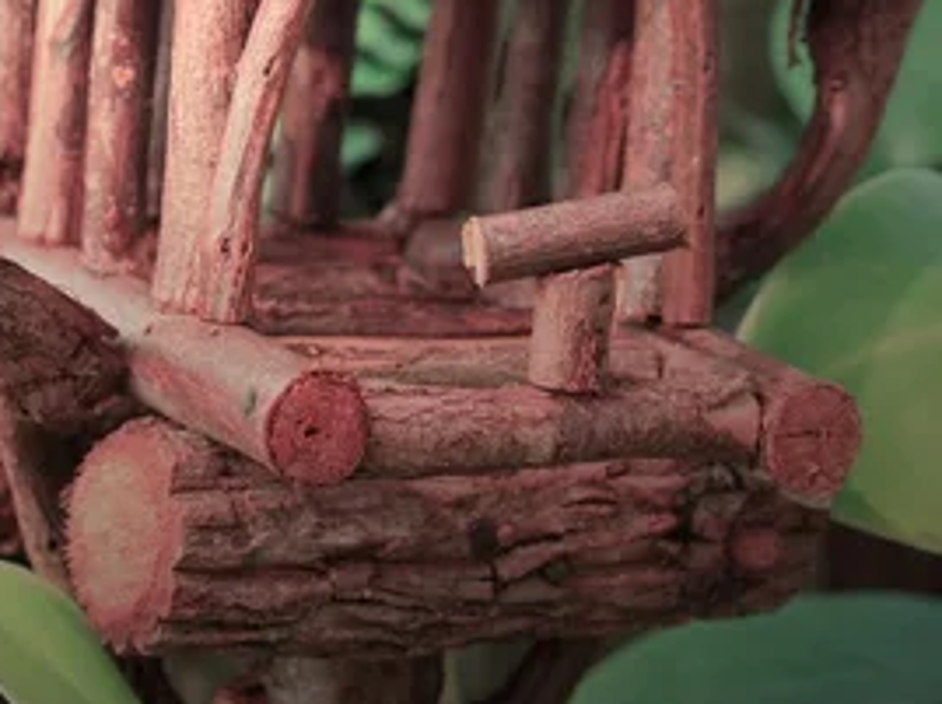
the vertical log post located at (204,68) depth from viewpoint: 30.1 in
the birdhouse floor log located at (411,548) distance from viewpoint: 29.7 in
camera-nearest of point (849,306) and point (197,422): Point (197,422)
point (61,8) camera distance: 32.2 in
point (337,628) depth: 29.7 in
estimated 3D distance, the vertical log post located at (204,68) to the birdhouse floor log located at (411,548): 3.8 in
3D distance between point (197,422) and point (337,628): 1.9 in
